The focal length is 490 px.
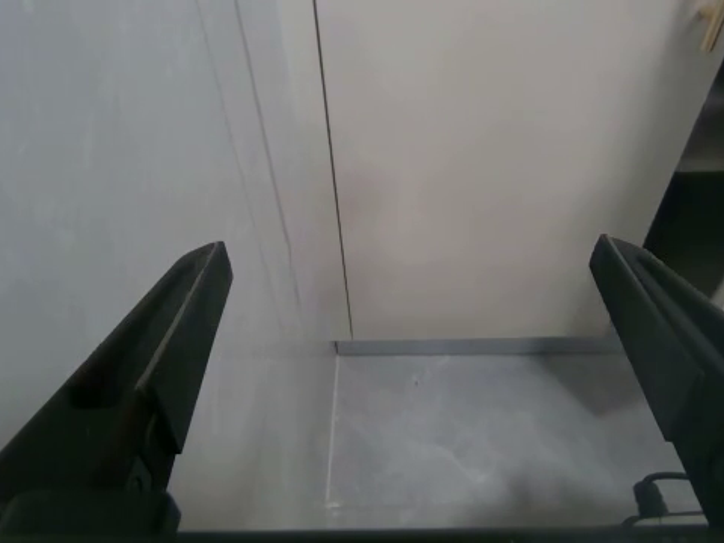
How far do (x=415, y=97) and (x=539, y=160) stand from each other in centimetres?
16.2

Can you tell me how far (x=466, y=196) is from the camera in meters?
0.585

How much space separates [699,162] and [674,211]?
0.241ft

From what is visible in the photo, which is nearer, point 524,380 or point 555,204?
point 555,204

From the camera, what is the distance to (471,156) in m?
0.547

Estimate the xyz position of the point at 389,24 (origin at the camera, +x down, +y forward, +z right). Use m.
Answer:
(-0.226, 0.452, 0.026)

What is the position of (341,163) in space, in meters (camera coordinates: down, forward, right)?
(-0.120, 0.551, -0.022)

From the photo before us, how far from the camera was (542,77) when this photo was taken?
1.589 feet

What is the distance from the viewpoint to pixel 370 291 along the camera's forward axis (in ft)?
2.306

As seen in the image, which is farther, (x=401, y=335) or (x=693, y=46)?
(x=401, y=335)

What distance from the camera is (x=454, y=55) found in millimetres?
470

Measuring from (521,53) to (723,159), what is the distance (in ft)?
1.017

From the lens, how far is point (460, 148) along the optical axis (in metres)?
0.540

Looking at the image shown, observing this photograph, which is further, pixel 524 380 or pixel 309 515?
pixel 524 380

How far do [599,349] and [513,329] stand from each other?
0.644ft

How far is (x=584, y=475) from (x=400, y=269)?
426 mm

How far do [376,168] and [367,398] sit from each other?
41.7 centimetres

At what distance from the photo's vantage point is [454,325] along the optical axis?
2.480ft

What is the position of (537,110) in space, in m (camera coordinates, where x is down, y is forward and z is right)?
(-0.168, 0.508, 0.184)

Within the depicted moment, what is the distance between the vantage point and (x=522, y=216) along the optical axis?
0.605 meters

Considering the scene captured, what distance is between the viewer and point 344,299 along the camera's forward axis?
0.711 meters
